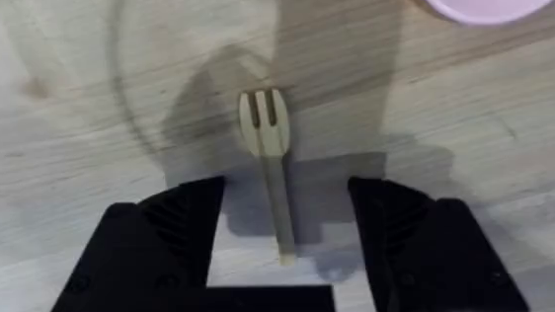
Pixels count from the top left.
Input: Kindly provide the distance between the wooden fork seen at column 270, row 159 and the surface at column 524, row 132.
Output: 0.136 meters
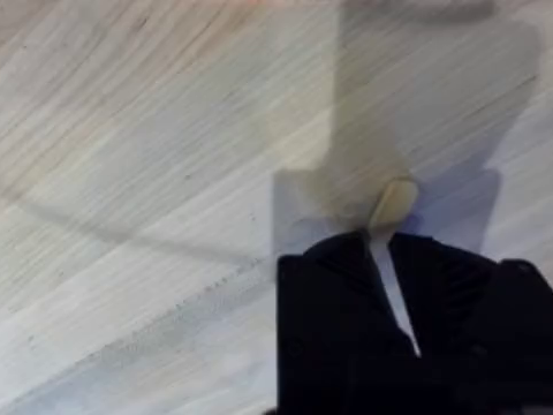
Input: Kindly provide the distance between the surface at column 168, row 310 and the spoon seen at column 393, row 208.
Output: 0.130 meters
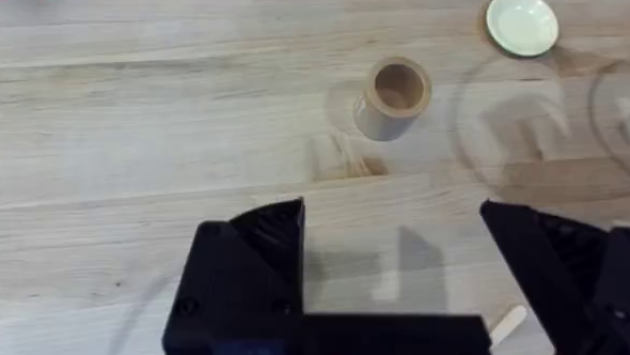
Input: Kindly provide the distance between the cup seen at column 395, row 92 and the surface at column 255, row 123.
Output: 0.137 meters
